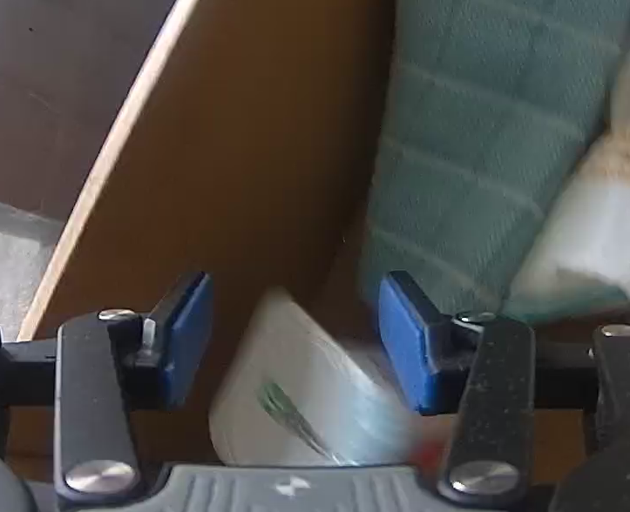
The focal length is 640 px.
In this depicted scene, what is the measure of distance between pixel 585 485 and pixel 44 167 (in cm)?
107.2

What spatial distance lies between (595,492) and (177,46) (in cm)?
18.5

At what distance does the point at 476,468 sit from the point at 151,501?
0.033 m

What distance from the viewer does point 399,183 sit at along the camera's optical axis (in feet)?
0.820

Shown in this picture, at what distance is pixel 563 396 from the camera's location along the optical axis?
85 mm

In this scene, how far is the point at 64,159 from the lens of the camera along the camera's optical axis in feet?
3.418

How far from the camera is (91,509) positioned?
0.190 ft

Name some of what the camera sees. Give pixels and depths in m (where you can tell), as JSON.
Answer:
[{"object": "open cardboard box", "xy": [214, 57]}, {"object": "grey box", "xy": [21, 64], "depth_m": 0.973}, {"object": "green quilted cloth", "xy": [484, 90]}]

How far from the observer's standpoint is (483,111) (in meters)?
0.229

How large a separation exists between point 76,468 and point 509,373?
0.174 feet

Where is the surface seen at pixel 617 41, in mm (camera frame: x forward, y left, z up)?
(204, -108, 71)

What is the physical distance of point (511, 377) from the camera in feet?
0.263

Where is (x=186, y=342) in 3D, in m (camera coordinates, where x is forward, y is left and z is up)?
(0.103, 0.020, -0.014)

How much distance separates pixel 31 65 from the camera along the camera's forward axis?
993 millimetres

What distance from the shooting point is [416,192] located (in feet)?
0.808
